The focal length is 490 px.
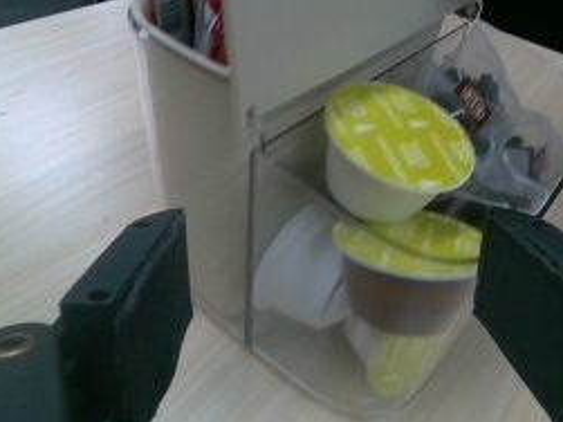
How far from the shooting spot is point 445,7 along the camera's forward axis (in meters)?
0.212

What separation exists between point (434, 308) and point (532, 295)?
87 mm

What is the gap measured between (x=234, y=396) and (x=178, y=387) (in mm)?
25

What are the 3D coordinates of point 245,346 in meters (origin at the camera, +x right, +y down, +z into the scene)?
(-0.017, 0.066, 0.236)

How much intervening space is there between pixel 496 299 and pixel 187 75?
112 mm

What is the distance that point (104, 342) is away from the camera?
6.6 centimetres

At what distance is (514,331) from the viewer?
0.085 metres

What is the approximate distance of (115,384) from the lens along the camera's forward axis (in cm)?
6.7

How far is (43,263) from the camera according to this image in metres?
0.261

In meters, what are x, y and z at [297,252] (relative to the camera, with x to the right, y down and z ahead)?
(0.006, 0.016, 0.185)

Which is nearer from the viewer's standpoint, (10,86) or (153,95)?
(153,95)

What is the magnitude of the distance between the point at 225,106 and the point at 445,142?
0.251 feet

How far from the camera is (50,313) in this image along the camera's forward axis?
0.787ft

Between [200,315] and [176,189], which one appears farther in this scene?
[200,315]

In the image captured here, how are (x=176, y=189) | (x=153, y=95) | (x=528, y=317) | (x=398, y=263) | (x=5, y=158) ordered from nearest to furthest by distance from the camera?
(x=528, y=317)
(x=398, y=263)
(x=153, y=95)
(x=176, y=189)
(x=5, y=158)

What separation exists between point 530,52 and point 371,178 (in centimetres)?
13.2

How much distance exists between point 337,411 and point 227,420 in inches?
1.92

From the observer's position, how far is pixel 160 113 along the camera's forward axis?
0.589ft

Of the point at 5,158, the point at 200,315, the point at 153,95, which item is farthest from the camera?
the point at 5,158

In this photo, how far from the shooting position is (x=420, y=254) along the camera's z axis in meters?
0.152

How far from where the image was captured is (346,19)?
160 millimetres

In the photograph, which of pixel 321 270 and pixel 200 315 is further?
pixel 200 315

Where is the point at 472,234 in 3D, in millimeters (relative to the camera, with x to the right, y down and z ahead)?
(66, 8, 168)
